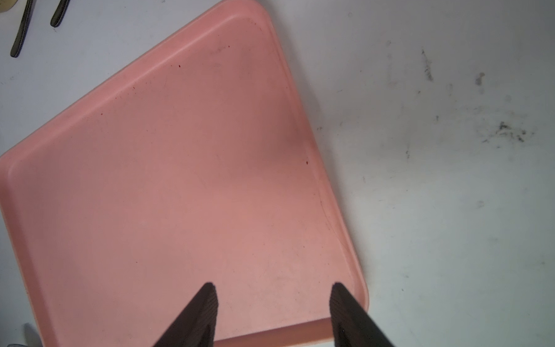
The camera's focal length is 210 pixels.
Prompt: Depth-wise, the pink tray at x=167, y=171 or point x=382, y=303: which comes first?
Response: It looks like point x=382, y=303 is nearer.

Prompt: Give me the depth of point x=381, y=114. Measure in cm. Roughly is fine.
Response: Estimated at 16 cm.

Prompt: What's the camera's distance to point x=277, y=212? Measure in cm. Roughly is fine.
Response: Somewhere near 18 cm.

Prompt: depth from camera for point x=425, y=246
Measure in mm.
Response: It's 159 mm away.

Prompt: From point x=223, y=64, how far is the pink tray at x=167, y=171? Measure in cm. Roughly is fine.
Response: 11 cm or so.

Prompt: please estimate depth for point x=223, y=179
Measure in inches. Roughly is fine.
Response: Somewhere near 8 in.

